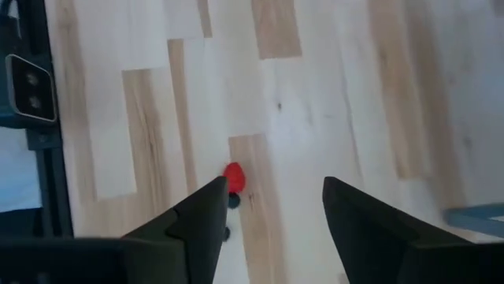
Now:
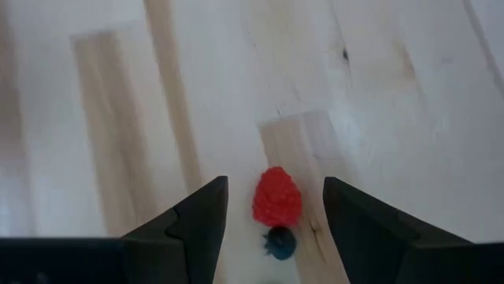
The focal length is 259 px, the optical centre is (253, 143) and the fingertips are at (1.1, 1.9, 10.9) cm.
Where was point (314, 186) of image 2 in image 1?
[253, 174]
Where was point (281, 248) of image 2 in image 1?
[232, 204]
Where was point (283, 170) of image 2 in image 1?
[238, 164]
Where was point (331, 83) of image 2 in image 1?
[269, 119]
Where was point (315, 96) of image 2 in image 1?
[260, 125]
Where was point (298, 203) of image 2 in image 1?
[243, 182]
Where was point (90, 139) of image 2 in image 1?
[130, 133]
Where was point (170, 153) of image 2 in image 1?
[176, 146]
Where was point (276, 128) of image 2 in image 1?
[237, 140]
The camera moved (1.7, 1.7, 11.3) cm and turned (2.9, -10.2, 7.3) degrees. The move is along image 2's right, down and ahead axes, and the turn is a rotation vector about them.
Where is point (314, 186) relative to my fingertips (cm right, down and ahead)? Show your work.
Same point in image 1: (253, 174)
Lens distortion: small
Without the rotation = (253, 174) rotated by (-2.9, 10.2, -7.3) degrees = (305, 185)
Parallax in x = 305 − 314 = -9 px, too small to triangulate
Depth by eye ≈ 13.0 cm
Right of the camera = (x − centre x) × depth ÷ focal length = (314 − 253) × 13.0 ÷ 259 = 3.1 cm
Down from the camera = (y − centre y) × depth ÷ focal length = (186 − 143) × 13.0 ÷ 259 = 2.2 cm
From the fingertips = (right, down, depth) − fingertips = (3.1, 2.2, 13.0) − (1.1, 1.9, 10.9) = (2.0, 0.3, 2.1) cm
Between the fingers? no
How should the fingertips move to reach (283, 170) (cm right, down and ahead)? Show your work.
Same point in image 1: (238, 164)
Lens distortion: small
Without the rotation = (238, 164) rotated by (-2.9, 10.2, -7.3) degrees = (288, 176)
Parallax in y = 176 − 170 = 6 px, too small to triangulate
Depth by eye ≈ 12.3 cm
Right of the camera = (x − centre x) × depth ÷ focal length = (283 − 253) × 12.3 ÷ 259 = 1.4 cm
Down from the camera = (y − centre y) × depth ÷ focal length = (170 − 143) × 12.3 ÷ 259 = 1.3 cm
From the fingertips = (right, down, depth) − fingertips = (1.4, 1.3, 12.3) − (1.1, 1.9, 10.9) = (0.3, -0.6, 1.4) cm
Between the fingers? no
